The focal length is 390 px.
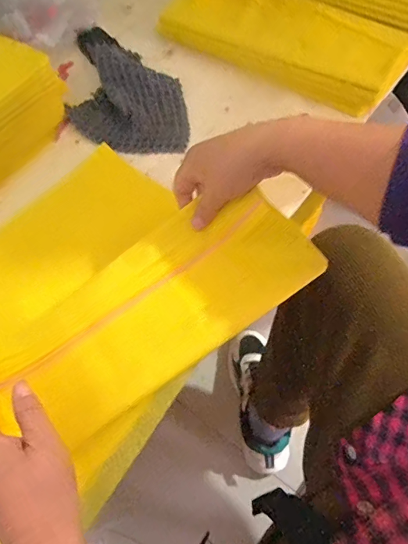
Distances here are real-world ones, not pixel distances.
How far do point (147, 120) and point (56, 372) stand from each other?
0.378 meters

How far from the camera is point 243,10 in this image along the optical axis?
0.598m

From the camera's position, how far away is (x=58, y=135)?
573mm

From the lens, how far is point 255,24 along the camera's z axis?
1.924ft

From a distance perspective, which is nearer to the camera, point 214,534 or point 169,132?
point 169,132

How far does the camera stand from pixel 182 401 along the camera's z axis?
0.772 m

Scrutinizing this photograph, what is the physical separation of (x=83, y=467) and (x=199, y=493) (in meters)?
0.446

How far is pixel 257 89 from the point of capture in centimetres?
58.9

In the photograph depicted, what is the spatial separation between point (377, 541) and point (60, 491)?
0.674 ft

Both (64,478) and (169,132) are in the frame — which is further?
(169,132)

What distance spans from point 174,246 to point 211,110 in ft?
0.936

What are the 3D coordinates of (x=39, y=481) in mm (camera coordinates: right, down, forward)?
(-113, 144, 271)

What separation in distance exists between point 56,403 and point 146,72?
47.4cm

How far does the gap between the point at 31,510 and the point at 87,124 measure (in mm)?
488

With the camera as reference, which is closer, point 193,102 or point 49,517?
point 49,517

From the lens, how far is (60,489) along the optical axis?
278 millimetres

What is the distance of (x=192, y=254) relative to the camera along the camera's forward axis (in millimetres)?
384

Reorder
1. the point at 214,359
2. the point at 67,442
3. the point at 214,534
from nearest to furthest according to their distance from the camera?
the point at 67,442 < the point at 214,534 < the point at 214,359

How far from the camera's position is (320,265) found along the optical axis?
364 millimetres

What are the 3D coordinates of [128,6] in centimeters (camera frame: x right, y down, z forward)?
(-13.8, -48.3, 71.6)

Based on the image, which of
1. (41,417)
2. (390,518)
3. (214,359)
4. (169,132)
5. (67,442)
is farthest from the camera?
(214,359)

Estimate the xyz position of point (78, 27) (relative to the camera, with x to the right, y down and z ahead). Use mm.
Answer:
(-209, -408, 656)

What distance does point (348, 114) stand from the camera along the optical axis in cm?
55.3
